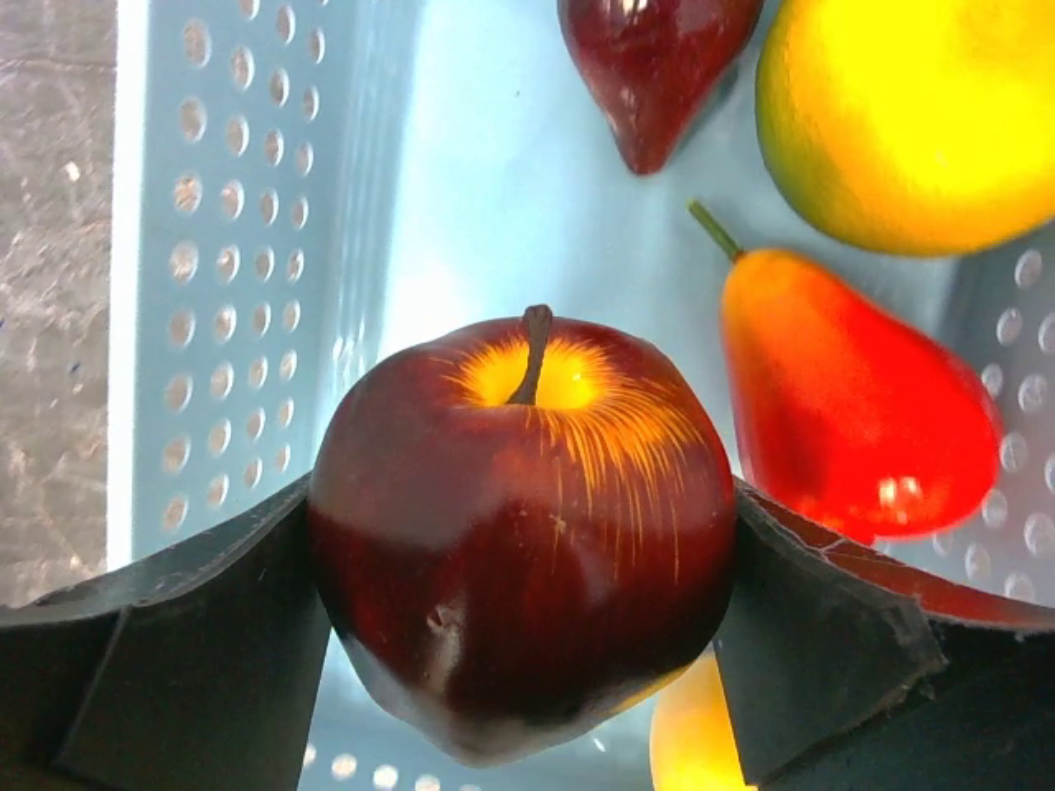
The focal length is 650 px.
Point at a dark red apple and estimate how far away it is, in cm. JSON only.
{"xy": [521, 495], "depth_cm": 8.5}
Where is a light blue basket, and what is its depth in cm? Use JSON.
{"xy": [422, 144], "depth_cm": 19.6}
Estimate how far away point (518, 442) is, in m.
0.090
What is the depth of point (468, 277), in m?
0.202
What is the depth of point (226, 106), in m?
0.142
